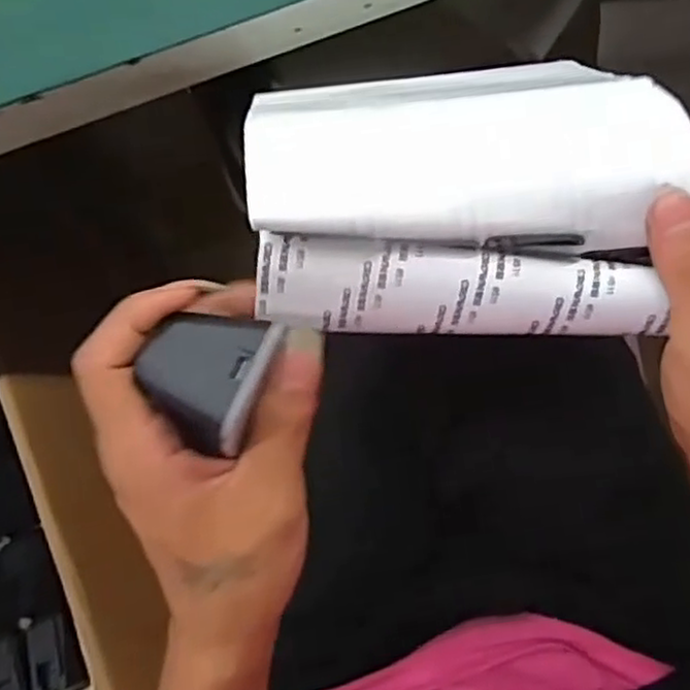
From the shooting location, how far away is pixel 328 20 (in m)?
0.383

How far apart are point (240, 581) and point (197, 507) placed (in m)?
0.032

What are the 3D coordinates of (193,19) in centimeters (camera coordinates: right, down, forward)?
(-8.0, -17.4, 38.2)

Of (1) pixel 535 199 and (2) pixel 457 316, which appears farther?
(2) pixel 457 316

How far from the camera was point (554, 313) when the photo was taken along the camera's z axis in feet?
0.903

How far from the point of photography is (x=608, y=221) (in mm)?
260

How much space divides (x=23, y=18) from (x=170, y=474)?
0.256 metres

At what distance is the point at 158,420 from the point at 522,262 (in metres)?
0.144

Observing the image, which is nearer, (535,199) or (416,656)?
(535,199)

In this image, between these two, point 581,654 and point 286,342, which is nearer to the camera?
point 286,342

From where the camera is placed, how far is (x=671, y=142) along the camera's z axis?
25.6cm

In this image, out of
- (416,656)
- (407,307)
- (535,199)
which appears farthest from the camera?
(416,656)

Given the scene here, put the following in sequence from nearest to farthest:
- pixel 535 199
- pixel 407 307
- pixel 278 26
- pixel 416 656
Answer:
1. pixel 535 199
2. pixel 407 307
3. pixel 278 26
4. pixel 416 656

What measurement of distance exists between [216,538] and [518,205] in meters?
0.160

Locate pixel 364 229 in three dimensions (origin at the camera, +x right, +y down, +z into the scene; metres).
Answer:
(0.008, -0.041, 0.255)

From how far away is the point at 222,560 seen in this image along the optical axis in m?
0.273

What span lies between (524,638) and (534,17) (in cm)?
91.9

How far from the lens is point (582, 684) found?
1.309 ft

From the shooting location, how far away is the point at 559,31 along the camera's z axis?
1.047 m

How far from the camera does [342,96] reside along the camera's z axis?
0.335m

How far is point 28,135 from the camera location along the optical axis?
1.289ft

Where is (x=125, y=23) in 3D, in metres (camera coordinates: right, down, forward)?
(-0.113, -0.168, 0.377)
